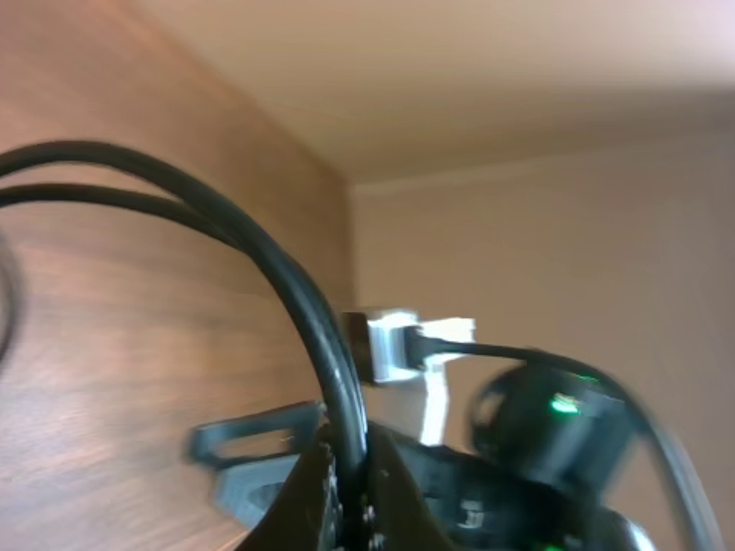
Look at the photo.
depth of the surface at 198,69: 20.6 in
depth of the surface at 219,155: 21.6 in
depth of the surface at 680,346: 30.9 in
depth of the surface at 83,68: 14.9 in
